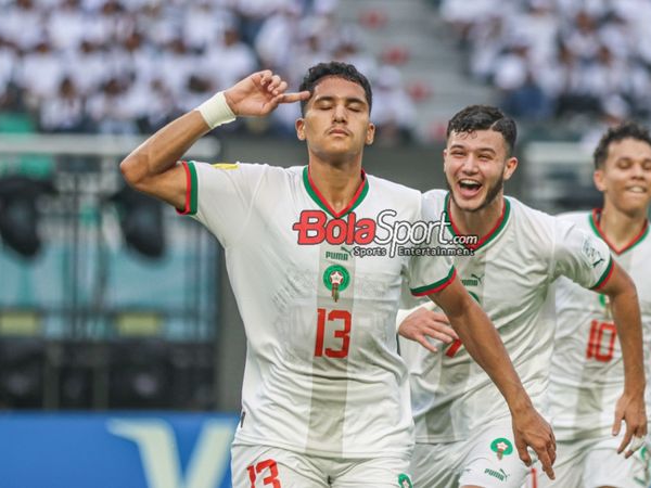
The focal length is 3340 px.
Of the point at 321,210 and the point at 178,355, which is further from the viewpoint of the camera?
the point at 178,355

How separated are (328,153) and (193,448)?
10.6 m

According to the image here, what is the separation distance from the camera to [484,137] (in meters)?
13.7

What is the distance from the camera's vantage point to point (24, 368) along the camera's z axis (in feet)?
81.1

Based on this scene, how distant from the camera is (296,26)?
128ft

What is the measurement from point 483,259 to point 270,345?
229 cm

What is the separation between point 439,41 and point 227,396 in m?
18.8

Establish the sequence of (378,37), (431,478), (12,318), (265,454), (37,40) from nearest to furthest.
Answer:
(265,454)
(431,478)
(12,318)
(37,40)
(378,37)

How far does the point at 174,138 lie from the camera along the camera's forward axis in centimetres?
1169

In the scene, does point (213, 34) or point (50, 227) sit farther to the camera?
point (213, 34)

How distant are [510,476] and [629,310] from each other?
1116 mm

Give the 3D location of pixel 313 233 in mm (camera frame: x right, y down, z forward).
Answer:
(-46, -38, 12190)

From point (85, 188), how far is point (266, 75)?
43.2 ft

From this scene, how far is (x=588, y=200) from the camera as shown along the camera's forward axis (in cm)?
2520

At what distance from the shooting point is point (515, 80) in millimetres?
40278

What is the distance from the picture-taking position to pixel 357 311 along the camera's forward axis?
12.2 metres

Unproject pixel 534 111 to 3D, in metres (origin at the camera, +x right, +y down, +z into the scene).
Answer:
(2.46, -1.57, 39.31)

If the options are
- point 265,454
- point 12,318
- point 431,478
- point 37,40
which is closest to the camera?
point 265,454

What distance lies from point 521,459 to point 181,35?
24.6 m

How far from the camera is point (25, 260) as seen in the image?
24.7 m

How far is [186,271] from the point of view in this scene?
25.2 meters

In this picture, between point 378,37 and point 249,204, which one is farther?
point 378,37

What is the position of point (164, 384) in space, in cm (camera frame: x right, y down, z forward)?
(-122, 106, 2524)
